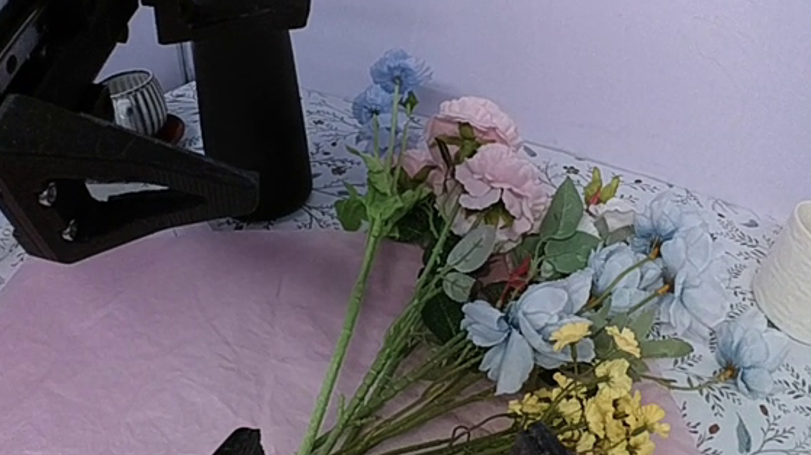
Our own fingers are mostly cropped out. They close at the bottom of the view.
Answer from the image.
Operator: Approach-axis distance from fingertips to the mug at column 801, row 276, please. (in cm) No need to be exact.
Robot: Approx. 17 centimeters
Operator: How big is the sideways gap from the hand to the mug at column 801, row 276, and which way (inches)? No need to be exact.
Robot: Right by 13 inches
